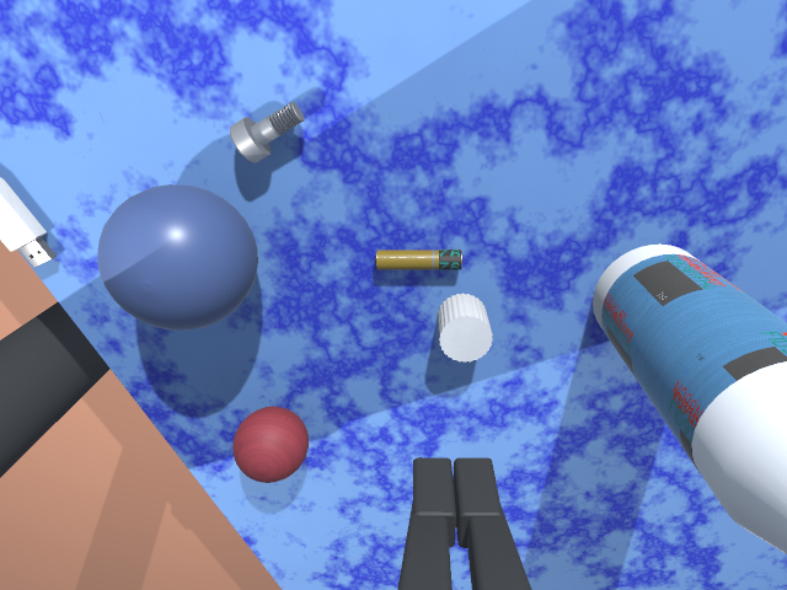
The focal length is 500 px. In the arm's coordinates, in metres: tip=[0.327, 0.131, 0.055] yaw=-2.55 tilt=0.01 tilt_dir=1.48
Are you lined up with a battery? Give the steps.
Battery: at (418, 259)
Going straight down, the gripper lands at: (436, 269)
Error right in the image ≈ -0.009 m
Error up in the image ≈ 0.007 m
Image right, in the arm's axes = (cos(yaw), sin(yaw)) = (cos(-2.55), sin(-2.55)) = (-0.830, -0.558)
Image up, in the arm's axes = (-sin(yaw), cos(yaw)) = (0.558, -0.830)
Move = error right × image right + error up × image up = -0.009 × (-0.830, -0.558) + 0.007 × (0.558, -0.830) = (0.011, -0.001) m
Goal = tip + move = (0.327, 0.131) + (0.011, -0.001) = (0.338, 0.130) m
Distance to move = √(0.011² + (-0.001)²) = 0.011 m
Lined up (within 0.02 m)? 0.011 < 0.02, so yes
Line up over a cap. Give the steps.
Cap: at (464, 328)
Going straight down, the gripper lands at: (436, 269)
Error right in the image ≈ 0.014 m
Error up in the image ≈ -0.024 m
Image right, in the arm's axes = (cos(yaw), sin(yaw)) = (cos(-2.55), sin(-2.55)) = (-0.830, -0.558)
Image up, in the arm's axes = (-sin(yaw), cos(yaw)) = (0.558, -0.830)
Move = error right × image right + error up × image up = 0.014 × (-0.830, -0.558) + (-0.024) × (0.558, -0.830) = (-0.025, 0.012) m
Goal = tip + move = (0.327, 0.131) + (-0.025, 0.012) = (0.302, 0.143) m
Distance to move = √((-0.025)² + 0.012²) = 0.028 m
Lined up before moving (within 0.02 m)? 0.028 ≥ 0.02, so no
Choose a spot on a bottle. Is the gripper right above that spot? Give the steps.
Bottle: at (776, 423)
Going straight down, the gripper lands at: (436, 269)
Error right in the image ≈ 0.096 m
Error up in the image ≈ 0.003 m
Image right, in the arm's axes = (cos(yaw), sin(yaw)) = (cos(-2.55), sin(-2.55)) = (-0.830, -0.558)
Image up, in the arm's axes = (-sin(yaw), cos(yaw)) = (0.558, -0.830)
Move = error right × image right + error up × image up = 0.096 × (-0.830, -0.558) + 0.003 × (0.558, -0.830) = (-0.078, -0.056) m
Goal = tip + move = (0.327, 0.131) + (-0.078, -0.056) = (0.249, 0.075) m
Distance to move = √((-0.078)² + (-0.056)²) = 0.096 m
Lined up (within 0.02 m)? 0.096 ≥ 0.02, so no
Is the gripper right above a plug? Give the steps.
Plug: at (7, 216)
Going straight down, the gripper lands at: (436, 269)
Error right in the image ≈ -0.213 m
Error up in the image ≈ 0.029 m
Image right, in the arm's axes = (cos(yaw), sin(yaw)) = (cos(-2.55), sin(-2.55)) = (-0.830, -0.558)
Image up, in the arm's axes = (-sin(yaw), cos(yaw)) = (0.558, -0.830)
Move = error right × image right + error up × image up = -0.213 × (-0.830, -0.558) + 0.029 × (0.558, -0.830) = (0.193, 0.095) m
Goal = tip + move = (0.327, 0.131) + (0.193, 0.095) = (0.520, 0.226) m
Distance to move = √(0.193² + 0.095²) = 0.215 m
Lined up (within 0.02 m)? 0.215 ≥ 0.02, so no
